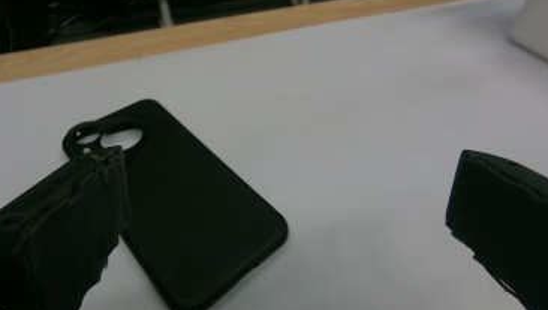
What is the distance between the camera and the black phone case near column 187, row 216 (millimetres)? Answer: 189
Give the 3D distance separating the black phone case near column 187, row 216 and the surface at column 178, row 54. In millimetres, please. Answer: 198
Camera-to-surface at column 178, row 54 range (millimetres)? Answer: 323
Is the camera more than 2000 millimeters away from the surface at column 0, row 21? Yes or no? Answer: No.
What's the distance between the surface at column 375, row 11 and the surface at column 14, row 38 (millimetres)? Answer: 1262
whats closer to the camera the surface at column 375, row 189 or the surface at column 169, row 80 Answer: surface at column 375, row 189
